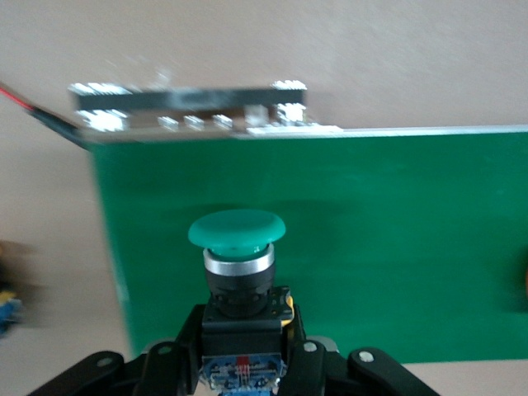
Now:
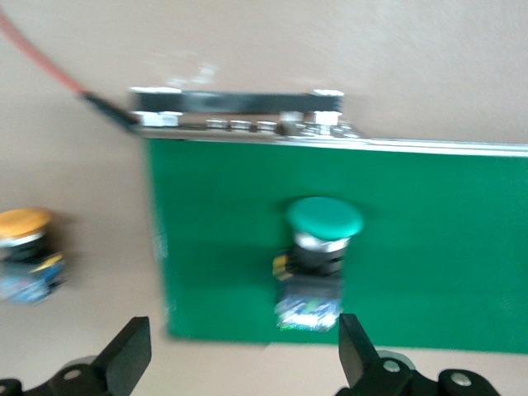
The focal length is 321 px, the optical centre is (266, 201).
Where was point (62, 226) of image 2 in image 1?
[17, 258]
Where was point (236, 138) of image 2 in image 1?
[188, 136]
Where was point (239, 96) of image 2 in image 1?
[191, 92]
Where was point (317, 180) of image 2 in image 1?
[282, 176]
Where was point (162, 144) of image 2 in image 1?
[108, 149]
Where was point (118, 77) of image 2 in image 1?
[68, 89]
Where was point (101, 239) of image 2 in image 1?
[61, 270]
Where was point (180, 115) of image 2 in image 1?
[127, 117]
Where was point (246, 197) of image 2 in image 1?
[206, 202]
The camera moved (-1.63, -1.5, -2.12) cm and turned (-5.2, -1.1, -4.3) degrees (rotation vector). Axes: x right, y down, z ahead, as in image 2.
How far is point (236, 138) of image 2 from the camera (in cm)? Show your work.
Match in image 1: (188, 136)
Lens distortion: small
With the camera's turn undone = (188, 136) rotated by (5.2, 1.1, 4.3) degrees = (199, 100)
Shift in y = 100 − 138 = -38 px
Pixels from centre = 100 − 201 = -101 px
Depth = (focal length × move down − pixels from centre × move ahead) ÷ shift = (321 × (-1.5) − (-101) × (-2.12)) ÷ (-38) = (-481.5 − 214.12) ÷ (-38) = -695.62 ÷ (-38) = 18.3 cm
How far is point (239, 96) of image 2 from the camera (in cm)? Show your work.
Match in image 1: (191, 92)
Lens distortion: small
With the camera's turn undone = (191, 92) rotated by (5.2, 1.1, 4.3) degrees = (205, 54)
Shift in y = 54 − 96 = -42 px
Pixels from centre = 54 − 201 = -147 px
Depth = (focal length × move down − pixels from centre × move ahead) ÷ shift = (321 × (-1.5) − (-147) × (-2.12)) ÷ (-42) = (-481.5 − 311.64) ÷ (-42) = -793.14 ÷ (-42) = 18.9 cm
